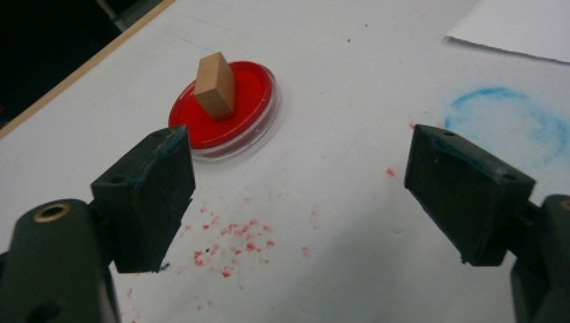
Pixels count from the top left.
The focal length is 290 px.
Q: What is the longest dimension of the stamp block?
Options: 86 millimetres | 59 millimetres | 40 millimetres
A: 40 millimetres
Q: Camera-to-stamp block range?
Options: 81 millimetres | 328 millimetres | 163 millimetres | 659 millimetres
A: 163 millimetres
